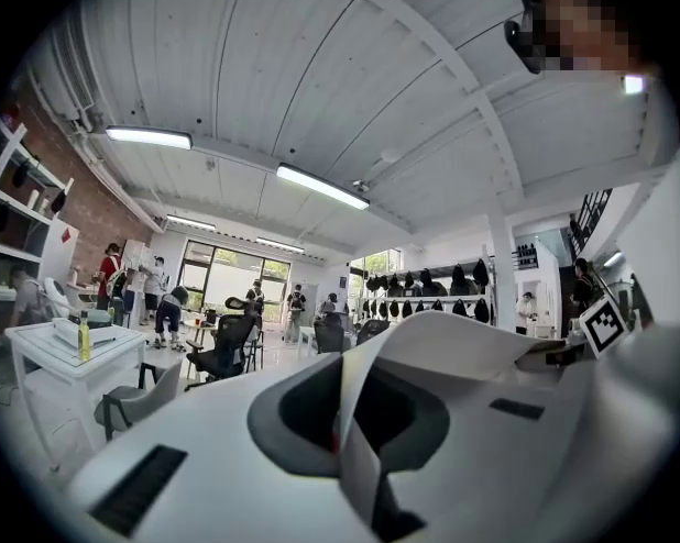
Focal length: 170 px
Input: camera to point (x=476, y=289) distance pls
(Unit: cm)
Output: Approximately 167.0 cm.
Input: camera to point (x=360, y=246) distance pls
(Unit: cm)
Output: Approximately 432.5 cm.
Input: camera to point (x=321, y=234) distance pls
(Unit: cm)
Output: Approximately 390.7 cm.
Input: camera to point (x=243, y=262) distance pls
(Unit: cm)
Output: Approximately 416.9 cm.
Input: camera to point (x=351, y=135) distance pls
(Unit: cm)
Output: Approximately 142.2 cm.
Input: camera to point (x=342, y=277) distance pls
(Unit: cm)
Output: Approximately 549.3 cm.
